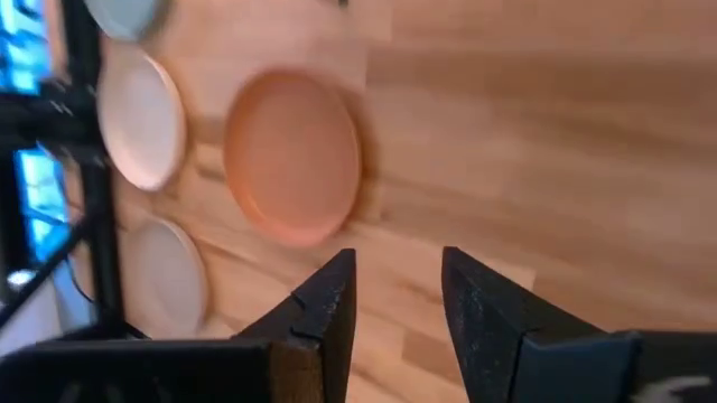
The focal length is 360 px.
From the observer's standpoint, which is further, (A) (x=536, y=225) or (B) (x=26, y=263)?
(B) (x=26, y=263)

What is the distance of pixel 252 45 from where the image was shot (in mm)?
400

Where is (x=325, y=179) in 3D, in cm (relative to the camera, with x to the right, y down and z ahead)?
(-4.1, -2.5, 38.3)

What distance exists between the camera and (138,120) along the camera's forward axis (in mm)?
533

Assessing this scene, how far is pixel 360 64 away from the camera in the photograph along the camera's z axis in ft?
1.109

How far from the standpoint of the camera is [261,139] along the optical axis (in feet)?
1.370

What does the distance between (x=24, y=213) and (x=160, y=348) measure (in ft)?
3.593

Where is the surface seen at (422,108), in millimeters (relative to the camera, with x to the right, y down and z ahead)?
(51, -83, 315)

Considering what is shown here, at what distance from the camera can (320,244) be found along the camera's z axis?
1.319ft

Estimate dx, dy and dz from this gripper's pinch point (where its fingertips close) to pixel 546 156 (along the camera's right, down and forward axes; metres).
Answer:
(0.127, -0.054, 0.165)

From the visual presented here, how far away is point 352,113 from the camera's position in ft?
1.153

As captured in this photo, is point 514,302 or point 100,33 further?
point 100,33

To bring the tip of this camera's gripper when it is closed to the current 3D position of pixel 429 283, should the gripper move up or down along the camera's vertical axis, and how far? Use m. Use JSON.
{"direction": "down", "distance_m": 0.058}

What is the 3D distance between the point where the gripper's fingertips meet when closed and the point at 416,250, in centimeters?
24.0

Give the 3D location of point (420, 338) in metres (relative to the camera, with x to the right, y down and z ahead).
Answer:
(0.056, 0.134, 0.359)

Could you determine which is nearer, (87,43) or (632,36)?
(632,36)

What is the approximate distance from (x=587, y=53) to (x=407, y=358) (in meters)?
0.311

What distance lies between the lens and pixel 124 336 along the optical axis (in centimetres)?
67.7

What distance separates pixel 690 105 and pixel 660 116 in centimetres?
1.6

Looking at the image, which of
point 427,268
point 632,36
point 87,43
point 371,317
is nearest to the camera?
point 632,36

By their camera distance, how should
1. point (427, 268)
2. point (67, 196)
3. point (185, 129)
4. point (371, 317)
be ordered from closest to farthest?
point (427, 268) < point (371, 317) < point (185, 129) < point (67, 196)

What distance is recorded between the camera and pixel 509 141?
285 mm

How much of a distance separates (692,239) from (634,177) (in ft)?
0.174

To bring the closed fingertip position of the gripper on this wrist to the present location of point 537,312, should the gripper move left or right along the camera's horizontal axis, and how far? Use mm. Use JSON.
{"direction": "right", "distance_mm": 21}

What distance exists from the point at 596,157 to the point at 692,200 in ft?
0.204

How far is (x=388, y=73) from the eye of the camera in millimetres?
326

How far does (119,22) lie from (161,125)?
15.6cm
